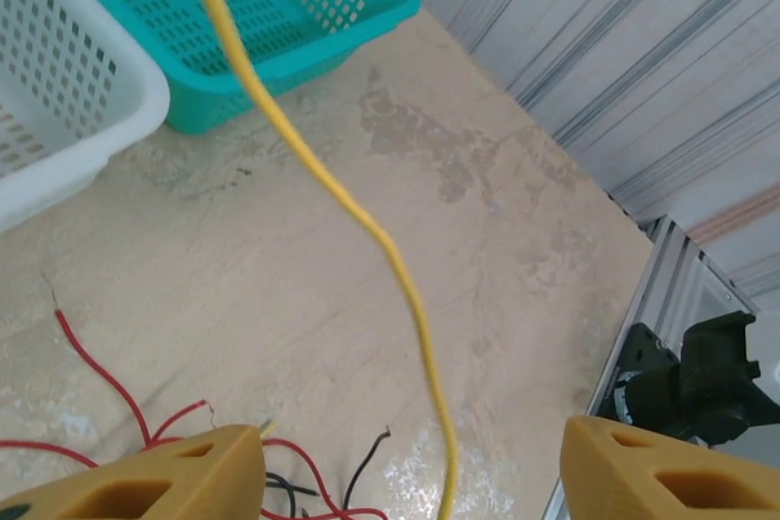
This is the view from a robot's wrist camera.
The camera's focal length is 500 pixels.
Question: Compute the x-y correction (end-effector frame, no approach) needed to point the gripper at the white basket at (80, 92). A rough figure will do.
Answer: Approximately 209 mm left and 27 mm up.

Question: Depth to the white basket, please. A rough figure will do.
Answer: I'd say 318 mm.

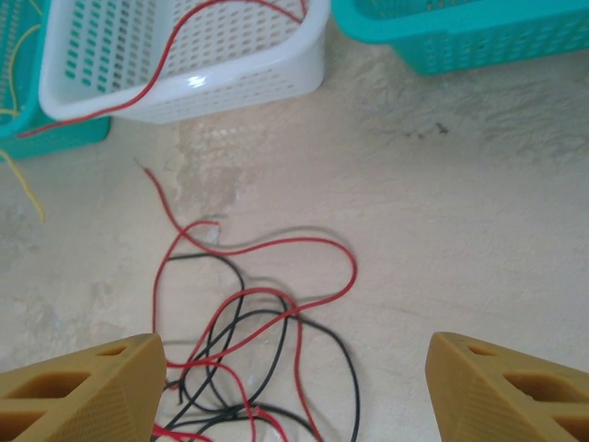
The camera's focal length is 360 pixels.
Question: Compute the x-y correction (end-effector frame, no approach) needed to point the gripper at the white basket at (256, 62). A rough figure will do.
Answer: Approximately 25 mm left and 58 mm up.

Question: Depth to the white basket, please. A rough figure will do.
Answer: I'd say 226 mm.

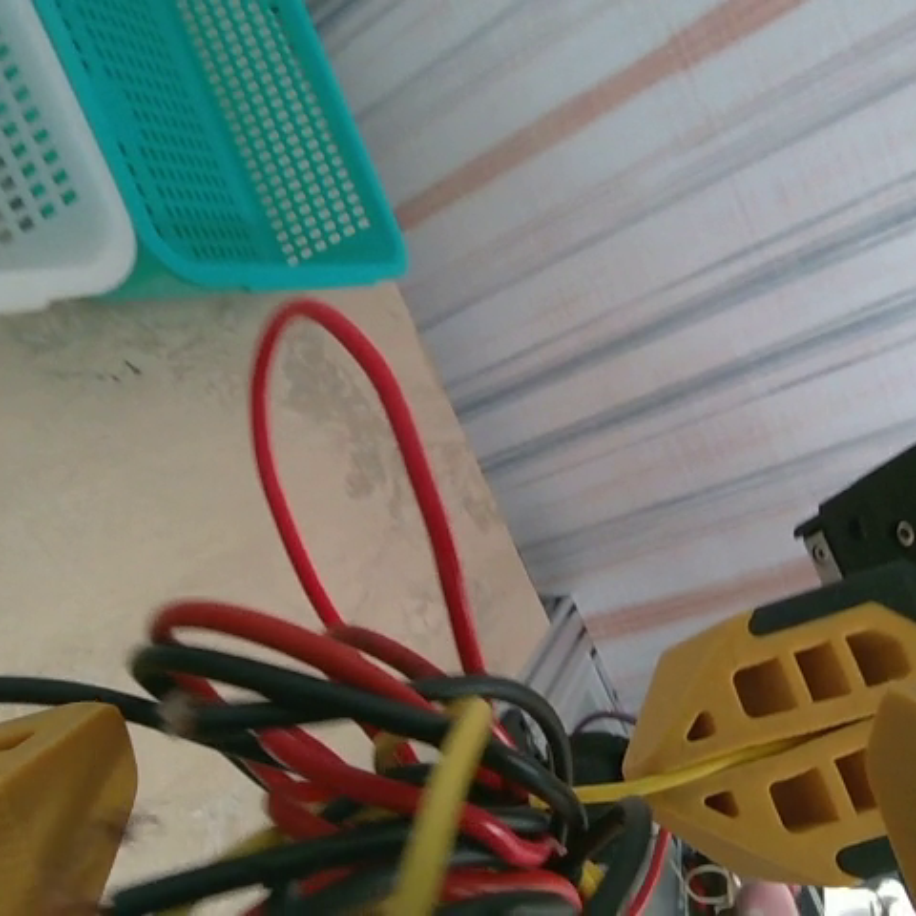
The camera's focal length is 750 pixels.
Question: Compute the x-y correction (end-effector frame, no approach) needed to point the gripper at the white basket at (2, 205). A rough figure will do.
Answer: Approximately 238 mm left and 23 mm up.

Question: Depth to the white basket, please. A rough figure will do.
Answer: I'd say 359 mm.

